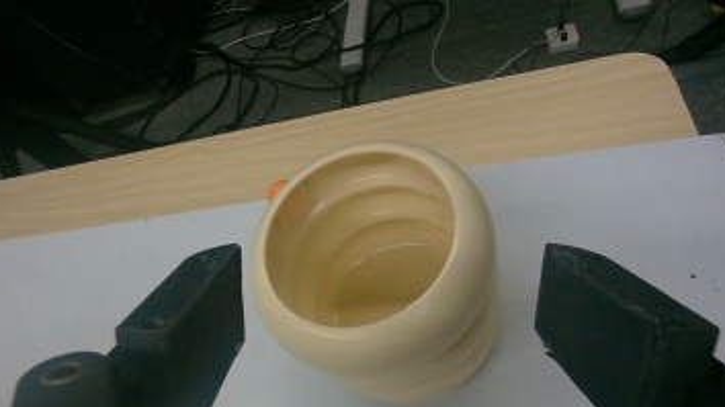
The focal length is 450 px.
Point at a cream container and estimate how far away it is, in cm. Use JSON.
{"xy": [375, 246], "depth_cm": 25.2}
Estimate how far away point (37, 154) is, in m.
1.35
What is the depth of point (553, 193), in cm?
26.3
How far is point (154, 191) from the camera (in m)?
0.41
